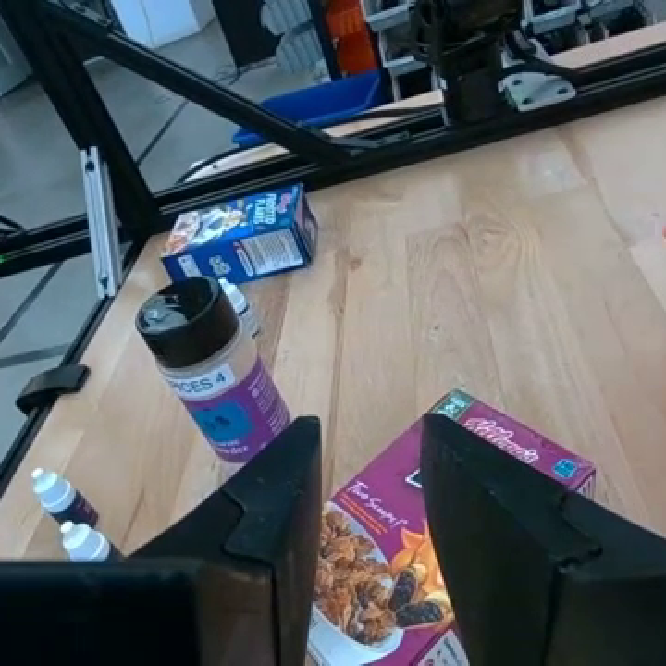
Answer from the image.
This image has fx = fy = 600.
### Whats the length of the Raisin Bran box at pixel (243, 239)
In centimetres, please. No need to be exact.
Roughly 13 cm.

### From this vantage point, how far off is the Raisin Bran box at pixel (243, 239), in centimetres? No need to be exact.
Depth: 48 cm.

